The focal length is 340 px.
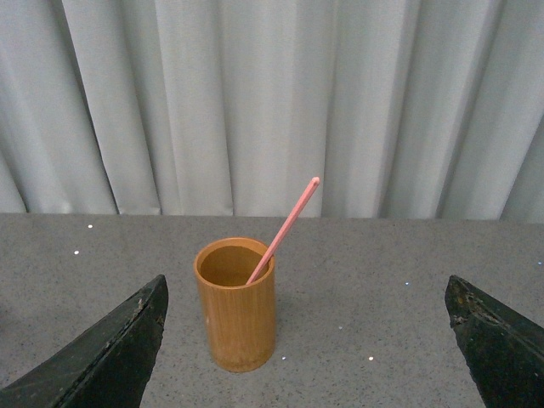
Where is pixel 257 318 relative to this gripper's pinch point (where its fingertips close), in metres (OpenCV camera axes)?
(-0.022, 0.088, 0.239)

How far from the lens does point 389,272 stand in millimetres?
516

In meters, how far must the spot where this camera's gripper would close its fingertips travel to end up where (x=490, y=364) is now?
0.051

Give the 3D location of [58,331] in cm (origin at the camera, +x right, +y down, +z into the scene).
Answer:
(-26.9, 15.6, 42.2)

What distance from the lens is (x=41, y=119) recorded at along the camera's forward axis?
1.813 ft

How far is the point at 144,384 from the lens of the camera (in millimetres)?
86

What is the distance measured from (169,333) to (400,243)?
39.5cm

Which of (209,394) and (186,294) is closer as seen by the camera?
(209,394)

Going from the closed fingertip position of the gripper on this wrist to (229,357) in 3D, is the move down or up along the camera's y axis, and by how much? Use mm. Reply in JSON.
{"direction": "down", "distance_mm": 137}

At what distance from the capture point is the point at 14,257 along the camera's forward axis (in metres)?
0.541

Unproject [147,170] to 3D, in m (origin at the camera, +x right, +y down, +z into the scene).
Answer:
(-0.225, -0.068, 0.609)

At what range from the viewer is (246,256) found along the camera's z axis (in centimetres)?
36.9

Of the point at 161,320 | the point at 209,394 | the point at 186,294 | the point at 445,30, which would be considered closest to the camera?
the point at 161,320

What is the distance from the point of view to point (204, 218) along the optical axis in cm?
63.9

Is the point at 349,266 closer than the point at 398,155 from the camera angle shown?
Yes

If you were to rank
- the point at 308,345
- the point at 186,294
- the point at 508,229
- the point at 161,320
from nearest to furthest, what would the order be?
the point at 161,320 → the point at 308,345 → the point at 186,294 → the point at 508,229

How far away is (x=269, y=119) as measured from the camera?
1.839ft

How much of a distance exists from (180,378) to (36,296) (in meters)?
0.263

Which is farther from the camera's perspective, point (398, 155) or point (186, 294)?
point (398, 155)

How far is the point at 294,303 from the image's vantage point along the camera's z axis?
46.3 cm

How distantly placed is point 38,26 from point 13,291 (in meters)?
0.383

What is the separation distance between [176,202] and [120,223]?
4.24 inches

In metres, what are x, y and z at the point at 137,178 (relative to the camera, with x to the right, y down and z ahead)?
(-0.243, -0.054, 0.608)

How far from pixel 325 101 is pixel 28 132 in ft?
1.659

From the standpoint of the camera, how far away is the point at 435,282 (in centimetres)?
49.8

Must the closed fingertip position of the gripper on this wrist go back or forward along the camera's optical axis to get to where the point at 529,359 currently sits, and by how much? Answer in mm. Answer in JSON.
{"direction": "back", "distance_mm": 30}

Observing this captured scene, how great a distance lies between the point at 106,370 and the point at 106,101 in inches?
21.44
